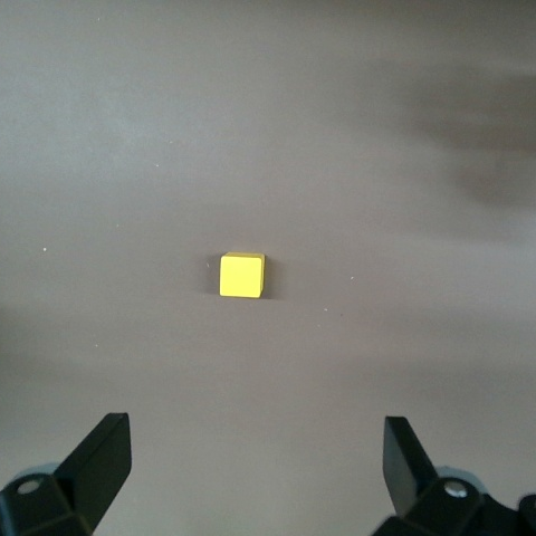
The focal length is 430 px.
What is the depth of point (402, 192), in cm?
55.4
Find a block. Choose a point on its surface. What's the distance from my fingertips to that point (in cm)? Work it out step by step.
Where the fingertips would meet: at (261, 427), depth ≈ 16.4 cm
Block: at (240, 268), depth ≈ 52.3 cm
Forward = object depth - fingertip depth = 52.3 - 16.4 = 35.9 cm
Right of the fingertips ≈ -4.9 cm
Down from the fingertips ≈ -6.1 cm
Straight-line distance = √(forward² + right² + down²) = √(35.9² + (-4.9)² + (-6.1)²) = 36.7 cm
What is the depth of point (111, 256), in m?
0.57
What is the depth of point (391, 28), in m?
0.52
